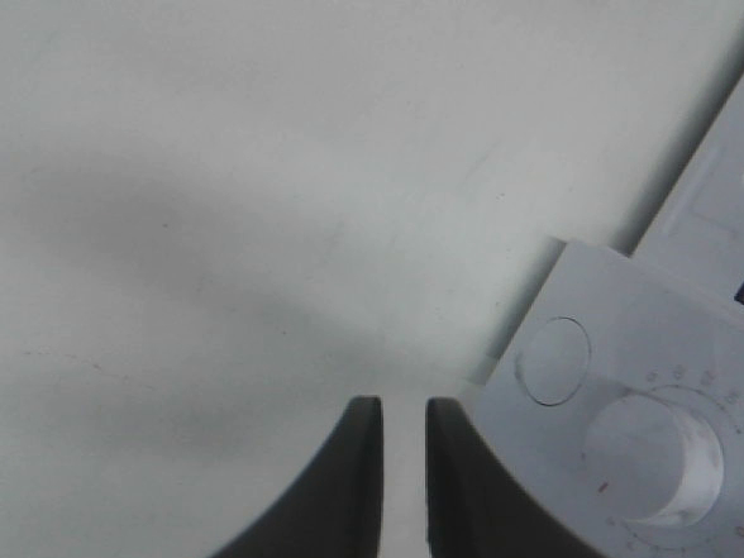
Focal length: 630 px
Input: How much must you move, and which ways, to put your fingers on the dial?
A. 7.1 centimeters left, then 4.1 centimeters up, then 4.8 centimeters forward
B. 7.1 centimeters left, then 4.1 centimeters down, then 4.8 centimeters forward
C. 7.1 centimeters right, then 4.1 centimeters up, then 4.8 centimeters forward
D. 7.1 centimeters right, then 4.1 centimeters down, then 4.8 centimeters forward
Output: D
